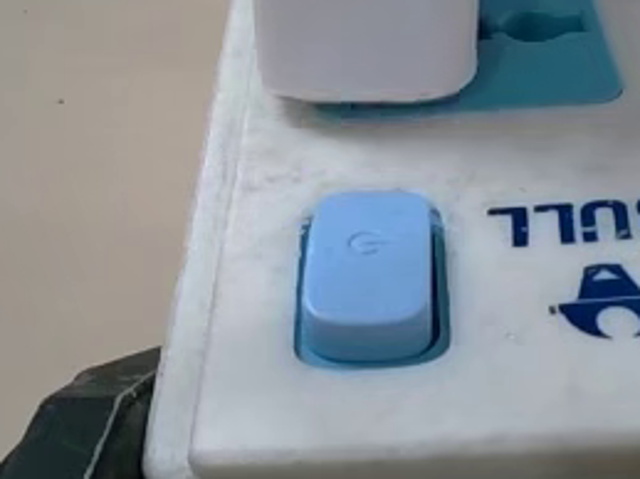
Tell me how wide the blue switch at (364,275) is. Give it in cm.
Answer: About 1.1 cm, judging by the image.
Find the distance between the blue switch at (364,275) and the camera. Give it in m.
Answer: Somewhere near 0.079 m.
